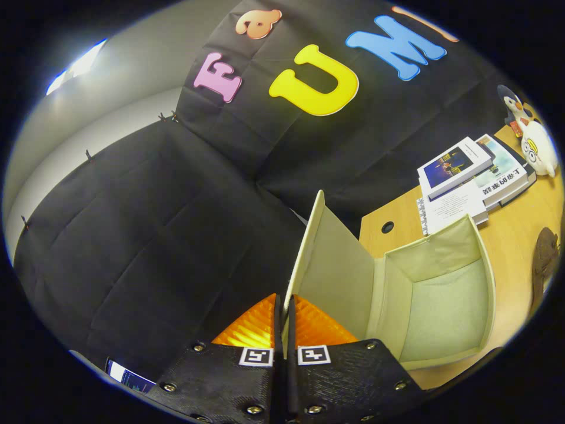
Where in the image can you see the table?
(515, 236)

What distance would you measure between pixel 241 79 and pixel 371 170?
2.427 ft

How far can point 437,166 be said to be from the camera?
0.436 meters

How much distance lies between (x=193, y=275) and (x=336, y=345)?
0.672m

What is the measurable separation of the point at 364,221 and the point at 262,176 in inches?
21.93

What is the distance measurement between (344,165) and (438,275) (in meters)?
0.609

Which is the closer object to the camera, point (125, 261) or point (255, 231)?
point (125, 261)

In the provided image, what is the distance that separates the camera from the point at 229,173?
3.027 feet

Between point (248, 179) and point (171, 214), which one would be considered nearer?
point (171, 214)

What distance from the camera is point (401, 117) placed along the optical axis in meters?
0.530

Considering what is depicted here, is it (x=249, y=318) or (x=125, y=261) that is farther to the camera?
(x=125, y=261)

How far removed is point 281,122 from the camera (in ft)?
2.456

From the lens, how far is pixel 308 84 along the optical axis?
0.589 meters

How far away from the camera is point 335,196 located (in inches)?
34.72

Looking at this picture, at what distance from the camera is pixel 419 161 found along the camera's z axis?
0.597 metres

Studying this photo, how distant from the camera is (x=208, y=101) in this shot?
0.789 meters

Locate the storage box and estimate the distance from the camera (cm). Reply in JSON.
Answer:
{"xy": [433, 250], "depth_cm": 27.3}

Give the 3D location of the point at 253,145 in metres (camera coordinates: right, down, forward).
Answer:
(-0.141, -0.371, 0.876)

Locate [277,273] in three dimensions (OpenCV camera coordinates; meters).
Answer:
(-0.022, 0.296, 0.773)

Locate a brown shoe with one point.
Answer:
(544, 259)
